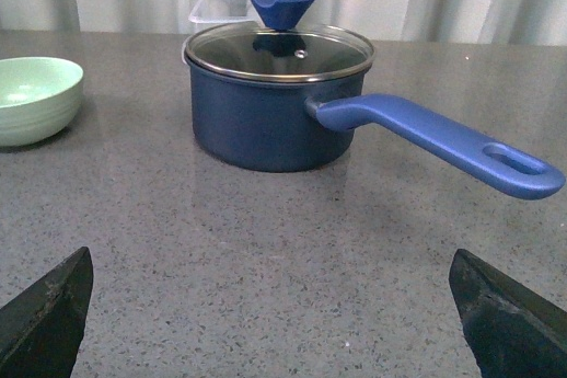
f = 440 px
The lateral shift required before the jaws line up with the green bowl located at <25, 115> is 18.7 centimeters to the left.
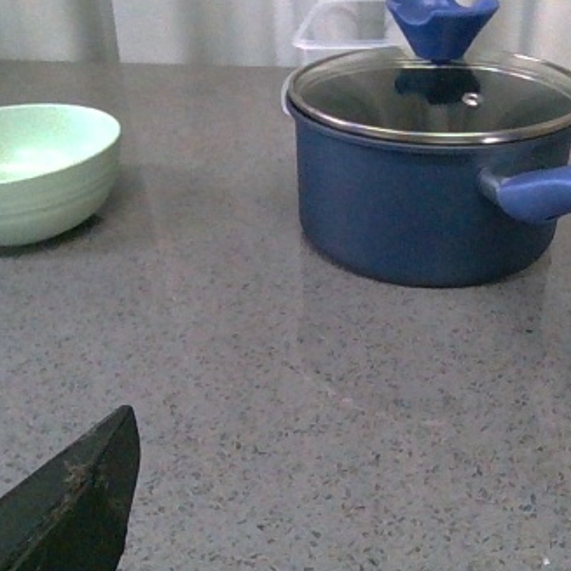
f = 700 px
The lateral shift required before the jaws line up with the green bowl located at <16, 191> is 19.2 centimeters to the left.
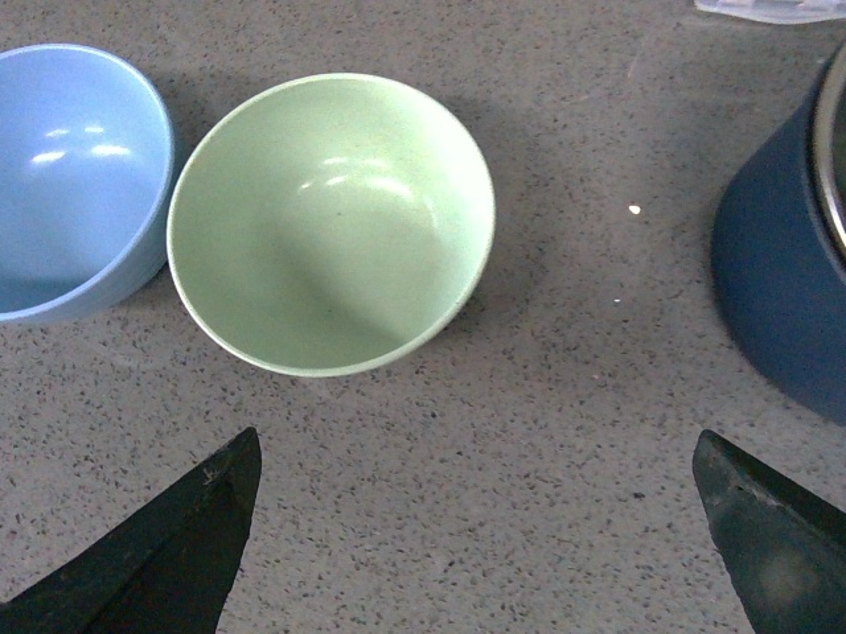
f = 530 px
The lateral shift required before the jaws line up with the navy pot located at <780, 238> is 12.3 centimeters to the right.
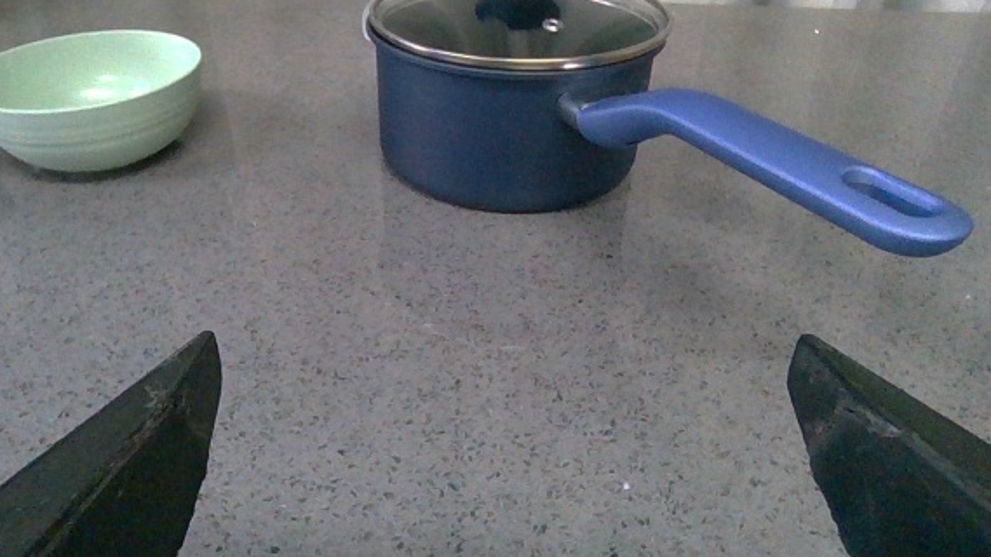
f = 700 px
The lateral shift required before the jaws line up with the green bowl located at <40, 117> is 21.9 centimeters to the left.
